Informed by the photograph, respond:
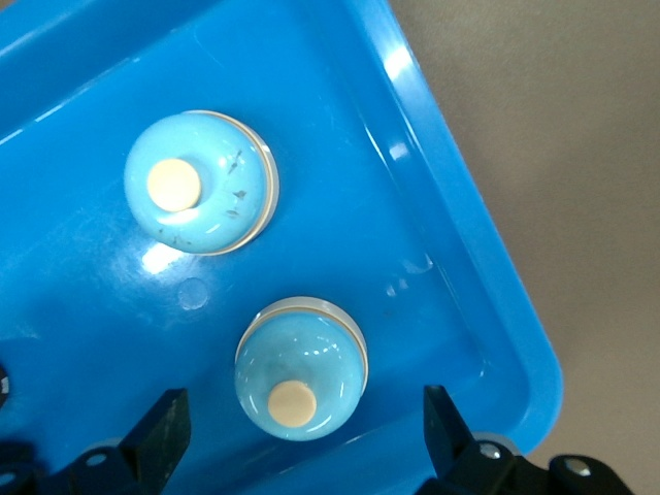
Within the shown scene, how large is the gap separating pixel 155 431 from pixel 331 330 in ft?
0.253

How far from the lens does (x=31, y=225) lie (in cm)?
19.6

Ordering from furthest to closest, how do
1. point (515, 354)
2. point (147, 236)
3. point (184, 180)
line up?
1. point (147, 236)
2. point (515, 354)
3. point (184, 180)

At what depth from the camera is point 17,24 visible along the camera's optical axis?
6.09 inches

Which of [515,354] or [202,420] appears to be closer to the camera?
[515,354]

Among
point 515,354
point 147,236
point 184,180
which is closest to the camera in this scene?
point 184,180

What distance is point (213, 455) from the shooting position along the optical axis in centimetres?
21.4

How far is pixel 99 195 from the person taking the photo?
0.631 ft

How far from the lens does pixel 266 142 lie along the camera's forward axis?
18.6 centimetres

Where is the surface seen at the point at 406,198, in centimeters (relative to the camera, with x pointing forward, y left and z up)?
(18.7, -3.5, 2.4)

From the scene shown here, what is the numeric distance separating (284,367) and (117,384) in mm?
106

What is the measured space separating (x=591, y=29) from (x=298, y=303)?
0.181 metres

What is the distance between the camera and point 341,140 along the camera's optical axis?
185 mm

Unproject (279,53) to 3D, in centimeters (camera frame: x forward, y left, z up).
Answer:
(18.0, 2.4, 8.9)

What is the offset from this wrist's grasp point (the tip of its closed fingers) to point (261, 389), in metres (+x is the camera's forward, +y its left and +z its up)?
(0.001, 0.018, 0.002)

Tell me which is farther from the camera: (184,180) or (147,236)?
(147,236)

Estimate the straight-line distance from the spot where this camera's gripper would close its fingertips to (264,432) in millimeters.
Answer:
65

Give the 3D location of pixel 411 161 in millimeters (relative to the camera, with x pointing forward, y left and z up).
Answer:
(167, -33, 37)

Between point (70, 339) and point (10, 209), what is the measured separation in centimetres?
7.1

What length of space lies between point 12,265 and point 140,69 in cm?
11.8

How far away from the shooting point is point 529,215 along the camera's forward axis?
19.0cm

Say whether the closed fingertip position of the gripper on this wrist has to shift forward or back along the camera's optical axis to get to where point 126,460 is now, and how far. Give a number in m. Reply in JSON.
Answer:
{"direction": "back", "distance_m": 0.055}

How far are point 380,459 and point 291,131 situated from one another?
16.4 cm

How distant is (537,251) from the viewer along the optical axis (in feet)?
0.633

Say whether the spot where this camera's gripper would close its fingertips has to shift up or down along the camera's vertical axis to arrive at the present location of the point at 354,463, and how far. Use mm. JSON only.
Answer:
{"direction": "down", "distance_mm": 48}

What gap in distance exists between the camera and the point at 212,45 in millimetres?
180

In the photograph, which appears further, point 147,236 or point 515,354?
point 147,236
